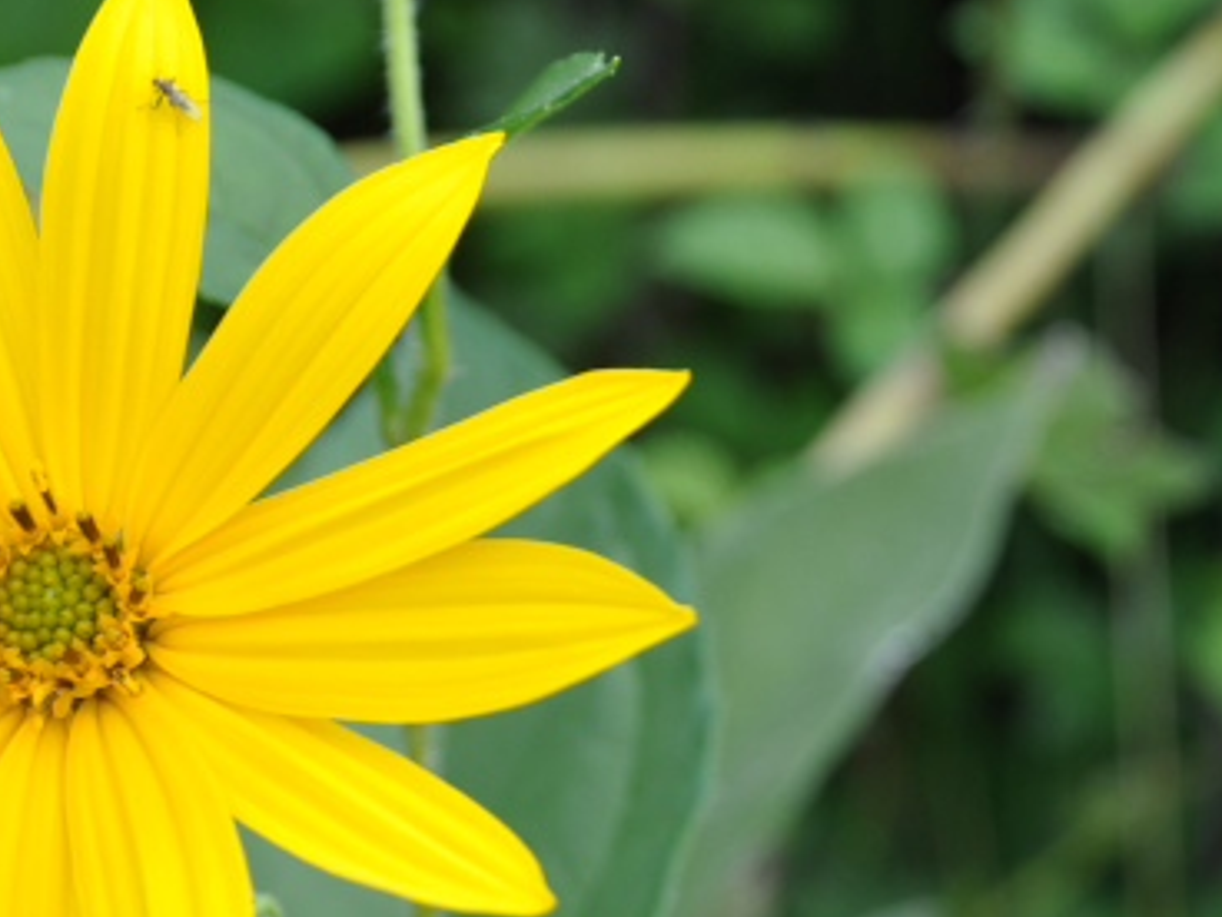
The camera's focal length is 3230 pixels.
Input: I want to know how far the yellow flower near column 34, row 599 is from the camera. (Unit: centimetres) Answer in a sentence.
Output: That's 22.3 centimeters.
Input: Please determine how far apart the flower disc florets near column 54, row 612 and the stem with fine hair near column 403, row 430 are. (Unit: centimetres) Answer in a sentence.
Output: It comes to 2.9 centimeters.
